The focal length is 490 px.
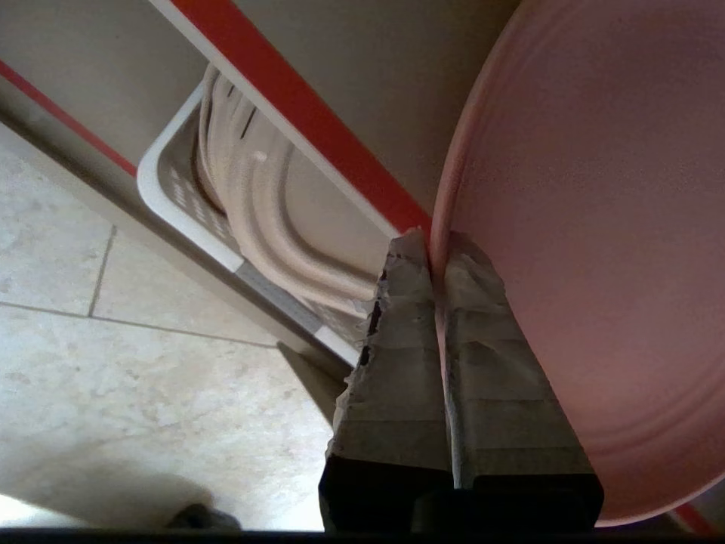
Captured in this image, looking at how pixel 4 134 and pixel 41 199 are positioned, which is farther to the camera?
pixel 41 199

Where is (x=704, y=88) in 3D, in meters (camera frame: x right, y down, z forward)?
(0.131, -0.070, 0.178)

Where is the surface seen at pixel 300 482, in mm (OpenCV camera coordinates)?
(-91, 317, 733)

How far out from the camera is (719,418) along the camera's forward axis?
0.630 feet

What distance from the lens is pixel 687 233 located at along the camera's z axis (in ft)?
0.649

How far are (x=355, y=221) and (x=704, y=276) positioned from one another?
0.505 ft

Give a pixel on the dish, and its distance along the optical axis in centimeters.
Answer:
(663, 226), 19.5 centimeters

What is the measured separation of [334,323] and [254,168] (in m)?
0.178

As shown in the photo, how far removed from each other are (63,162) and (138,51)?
0.382ft

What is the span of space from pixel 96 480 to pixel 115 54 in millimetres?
486

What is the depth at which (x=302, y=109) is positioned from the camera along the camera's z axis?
0.110 meters

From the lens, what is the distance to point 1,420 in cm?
54.8

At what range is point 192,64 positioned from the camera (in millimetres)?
456

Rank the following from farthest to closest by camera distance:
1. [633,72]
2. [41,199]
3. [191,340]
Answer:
[191,340] > [41,199] > [633,72]

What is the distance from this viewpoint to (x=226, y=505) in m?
0.690

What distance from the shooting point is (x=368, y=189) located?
12.1 cm

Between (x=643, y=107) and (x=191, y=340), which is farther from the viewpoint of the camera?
(x=191, y=340)

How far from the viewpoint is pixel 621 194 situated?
18.4cm
